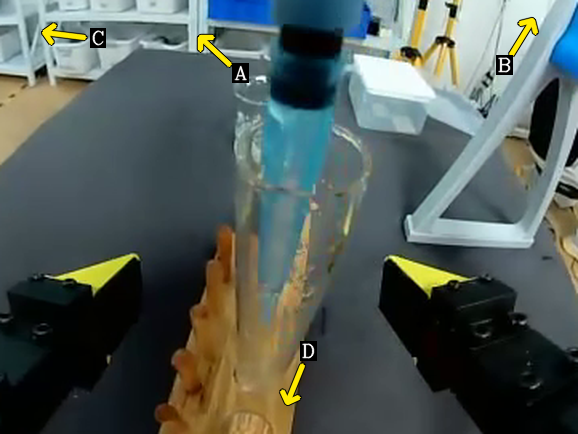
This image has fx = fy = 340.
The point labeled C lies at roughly 1.58m from the camera.
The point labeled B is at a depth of 1.70m.
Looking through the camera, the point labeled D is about 0.13m away.
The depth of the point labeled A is 1.61m.
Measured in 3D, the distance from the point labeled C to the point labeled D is 2.53m.
